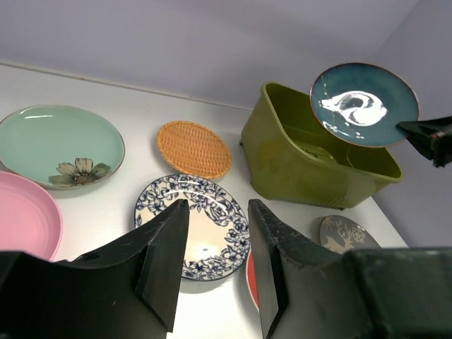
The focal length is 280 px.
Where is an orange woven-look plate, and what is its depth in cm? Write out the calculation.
Position in the image: (191, 147)
Endpoints: (158, 140), (231, 158)
Span in the image = sqrt((231 - 158)**2 + (158 - 140)**2) = 75 px
Real span ~ 17.2 cm
Depth = focal length * real span / span in the image = 280 * 17.2 / 75 = 64.2 cm
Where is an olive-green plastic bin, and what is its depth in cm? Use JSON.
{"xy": [299, 162], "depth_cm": 53.6}
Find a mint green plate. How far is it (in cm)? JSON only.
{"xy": [58, 146], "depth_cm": 47.4}
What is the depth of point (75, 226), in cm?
40.6
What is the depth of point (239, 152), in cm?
70.8
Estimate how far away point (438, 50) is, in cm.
75.0
